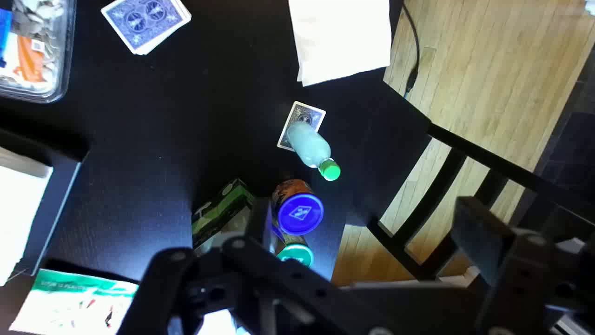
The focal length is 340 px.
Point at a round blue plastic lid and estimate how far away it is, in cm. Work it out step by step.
Location: (300, 214)
Edge pixels: (278, 214), (323, 214)
Apparent size = 323 − 278 = 45 px
True size ≈ 8.8 cm
Depth = focal length × true size / apparent size = 340 × 8.8 / 45 = 66.5 cm
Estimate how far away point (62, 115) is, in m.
0.50
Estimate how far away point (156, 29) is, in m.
0.48
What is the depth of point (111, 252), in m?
0.61
